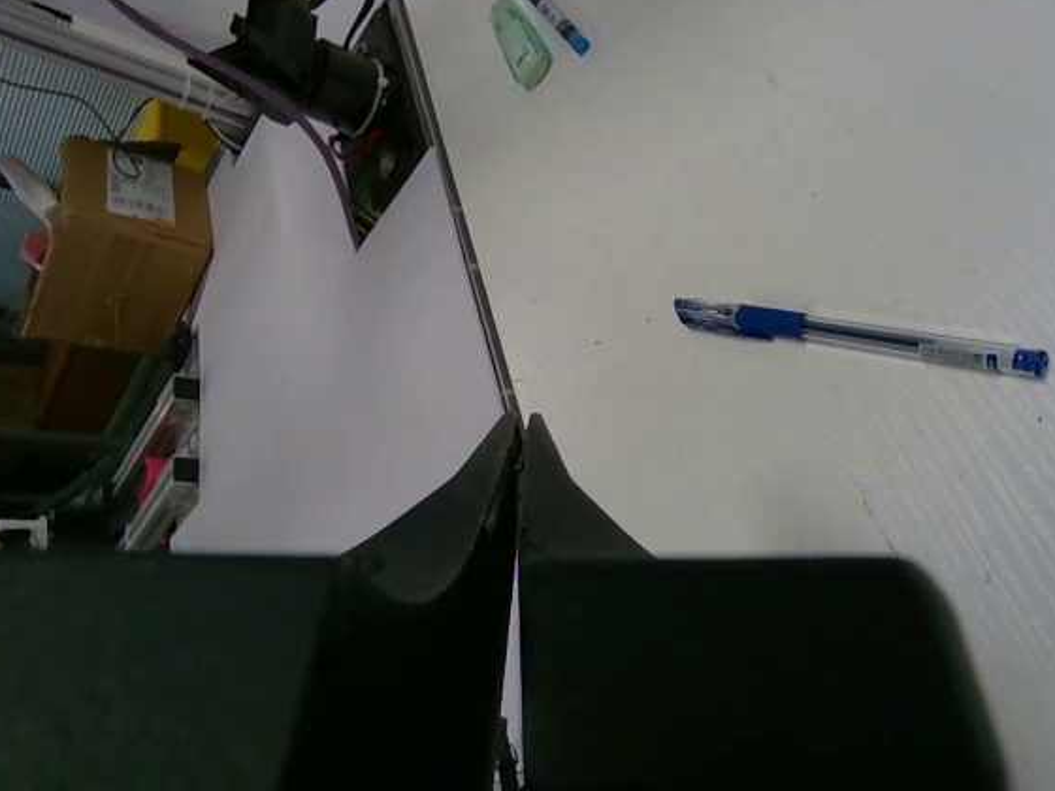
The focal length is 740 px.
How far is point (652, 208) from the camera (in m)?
0.37
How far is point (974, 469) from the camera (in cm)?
23.8
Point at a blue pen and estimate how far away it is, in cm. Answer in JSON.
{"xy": [746, 321], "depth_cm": 30.7}
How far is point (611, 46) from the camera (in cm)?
41.3
